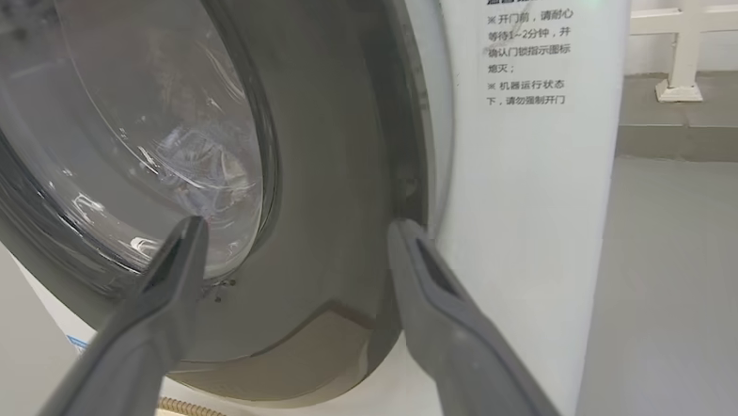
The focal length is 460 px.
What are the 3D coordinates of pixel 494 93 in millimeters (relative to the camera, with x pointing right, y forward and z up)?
(52, 205, 48)

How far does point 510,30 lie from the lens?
7.47 inches

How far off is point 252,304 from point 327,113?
0.16m

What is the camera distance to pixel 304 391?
312mm

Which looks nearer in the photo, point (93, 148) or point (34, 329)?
point (93, 148)

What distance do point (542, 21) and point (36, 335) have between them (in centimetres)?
96.5

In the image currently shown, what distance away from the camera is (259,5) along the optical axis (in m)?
0.18

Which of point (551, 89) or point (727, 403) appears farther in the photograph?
point (727, 403)

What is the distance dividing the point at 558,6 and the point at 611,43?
0.02 meters

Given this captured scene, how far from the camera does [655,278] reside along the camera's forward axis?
0.74 meters

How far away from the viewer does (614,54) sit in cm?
18.4

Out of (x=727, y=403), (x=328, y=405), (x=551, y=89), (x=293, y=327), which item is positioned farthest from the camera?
(x=727, y=403)

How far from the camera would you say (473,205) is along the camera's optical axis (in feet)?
0.79

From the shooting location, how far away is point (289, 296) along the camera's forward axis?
27.7 centimetres

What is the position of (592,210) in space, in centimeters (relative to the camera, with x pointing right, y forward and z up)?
(9.7, 22.2, -0.1)

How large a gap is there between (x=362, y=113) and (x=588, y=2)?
8.9 cm

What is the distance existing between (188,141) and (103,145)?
0.09 metres

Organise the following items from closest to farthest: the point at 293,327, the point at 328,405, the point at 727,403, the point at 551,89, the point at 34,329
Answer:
the point at 551,89, the point at 293,327, the point at 328,405, the point at 727,403, the point at 34,329

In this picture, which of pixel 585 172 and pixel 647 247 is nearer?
pixel 585 172

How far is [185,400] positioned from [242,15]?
43.6 centimetres

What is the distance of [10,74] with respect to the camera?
348mm

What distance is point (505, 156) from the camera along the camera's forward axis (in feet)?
0.72

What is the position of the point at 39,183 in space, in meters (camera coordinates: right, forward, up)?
(-0.310, 0.389, 0.023)
